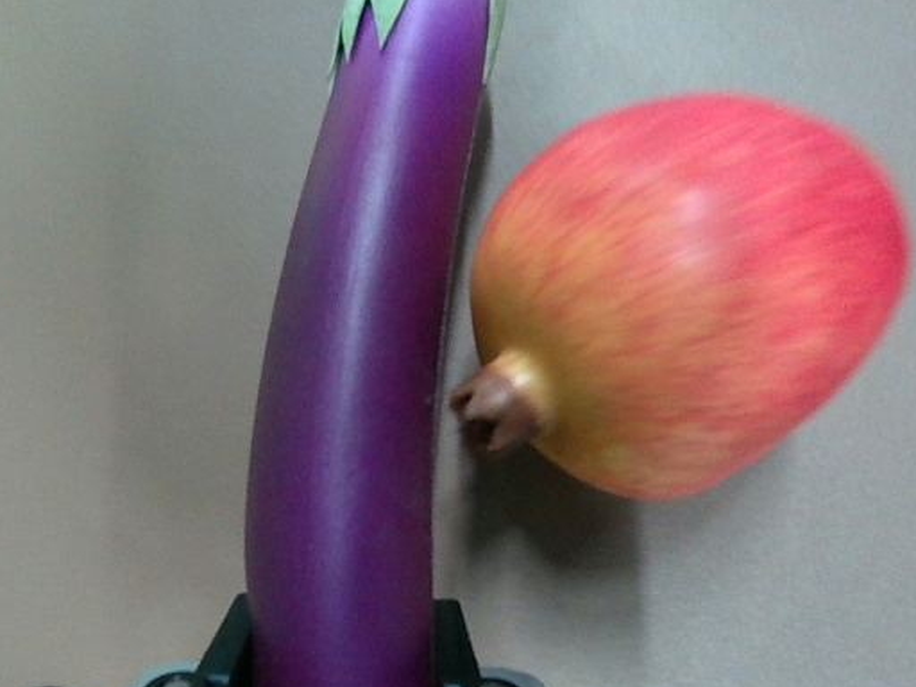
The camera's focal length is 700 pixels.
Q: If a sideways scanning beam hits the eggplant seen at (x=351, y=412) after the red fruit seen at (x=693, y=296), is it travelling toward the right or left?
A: left
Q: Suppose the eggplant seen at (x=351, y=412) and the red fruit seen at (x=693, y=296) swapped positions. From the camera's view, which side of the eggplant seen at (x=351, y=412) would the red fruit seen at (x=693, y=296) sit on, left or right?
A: left
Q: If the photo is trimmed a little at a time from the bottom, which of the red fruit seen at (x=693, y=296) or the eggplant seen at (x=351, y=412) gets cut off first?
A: the eggplant
